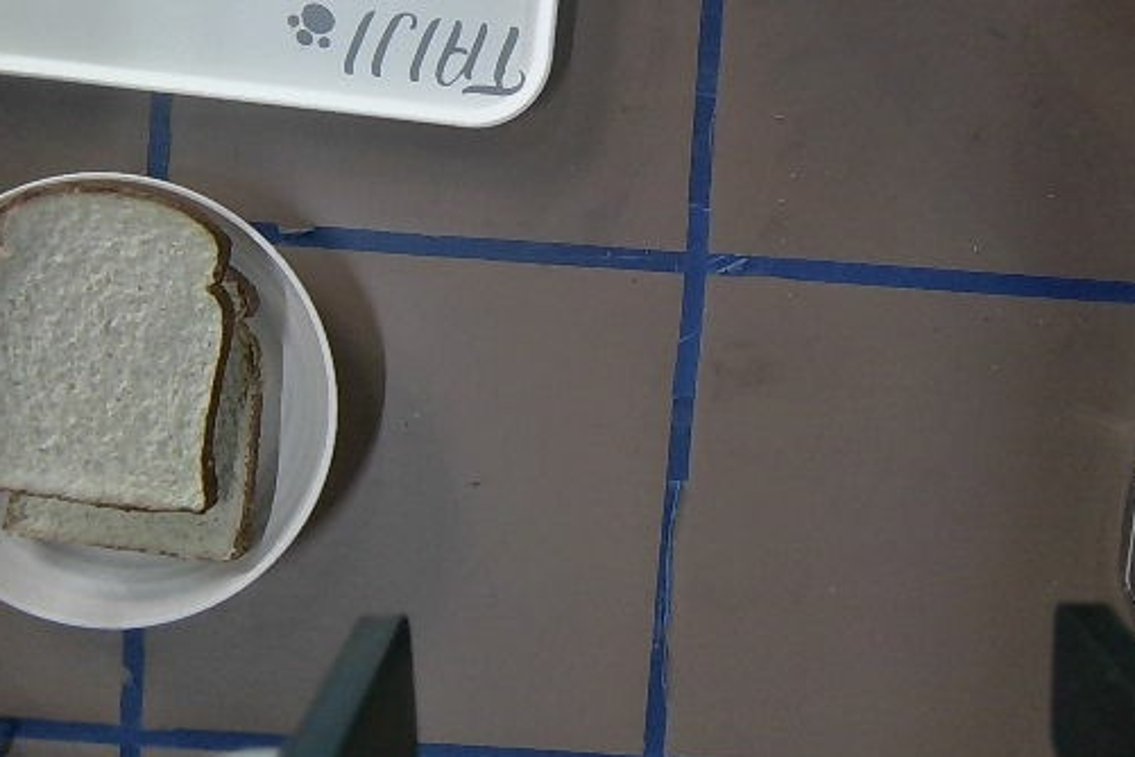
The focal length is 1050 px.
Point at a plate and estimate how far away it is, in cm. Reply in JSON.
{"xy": [71, 583], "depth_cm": 46.8}
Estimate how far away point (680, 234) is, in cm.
47.8
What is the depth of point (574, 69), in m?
0.473
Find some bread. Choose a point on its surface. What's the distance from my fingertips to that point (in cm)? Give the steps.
Where the fingertips would meet: pixel (725, 633), depth ≈ 16.0 cm
Bread: pixel (96, 332), depth ≈ 43.4 cm
Ahead = object depth − fingertip depth = 43.4 − 16.0 = 27.4 cm
Right of the fingertips ≈ -23.9 cm
Down from the fingertips ≈ -2.5 cm
Straight-line distance = √(ahead² + right² + down²) = √(27.4² + (-23.9)² + (-2.5)²) = 36.4 cm
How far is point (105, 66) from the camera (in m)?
0.467
